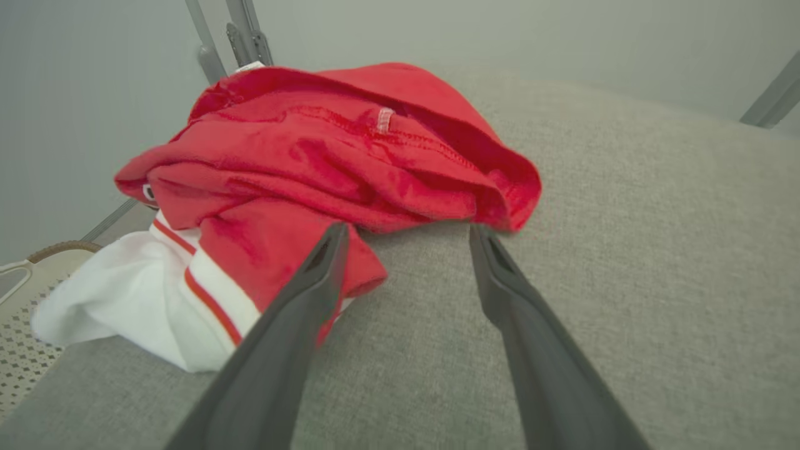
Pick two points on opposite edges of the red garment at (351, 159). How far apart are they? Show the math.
Physical span ≈ 17.2 cm
Opposite edges: (167, 219), (482, 118)
Span in pixels = √((482 - 167)² + (219 - 118)²) = 331 px
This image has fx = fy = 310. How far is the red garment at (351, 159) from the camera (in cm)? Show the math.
Distance = focal length · physical span / span in pixels = 310 · 17.2 / 331 = 16.1 cm
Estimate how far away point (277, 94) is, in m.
0.177
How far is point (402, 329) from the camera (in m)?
0.131
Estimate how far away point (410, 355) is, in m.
0.124
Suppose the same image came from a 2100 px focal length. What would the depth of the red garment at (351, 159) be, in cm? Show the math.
Distance = focal length · physical span / span in pixels = 2100 · 17.2 / 331 = 109.1 cm
